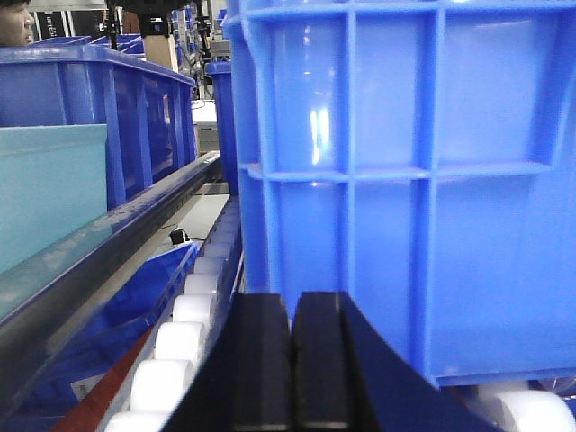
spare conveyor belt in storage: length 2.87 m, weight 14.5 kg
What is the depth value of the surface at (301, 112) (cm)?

18.2

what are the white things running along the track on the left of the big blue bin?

A row of white rollers

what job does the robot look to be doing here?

Handling plastic bins on a roller rack

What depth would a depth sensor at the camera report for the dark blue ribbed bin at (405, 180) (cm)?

18.1

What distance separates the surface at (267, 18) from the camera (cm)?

15.9

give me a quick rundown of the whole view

A large bright blue plastic bin with raised ribs fills much of the right side, close to the dark gripper fingers at the bottom. To its left is a line of white rollers and a metal rail, with a teal bin at the left edge. More blue bins sit further back, and part of a person's head shows in the top left corner.

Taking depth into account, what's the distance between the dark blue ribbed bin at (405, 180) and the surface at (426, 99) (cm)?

3.3

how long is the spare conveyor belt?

2.87 m

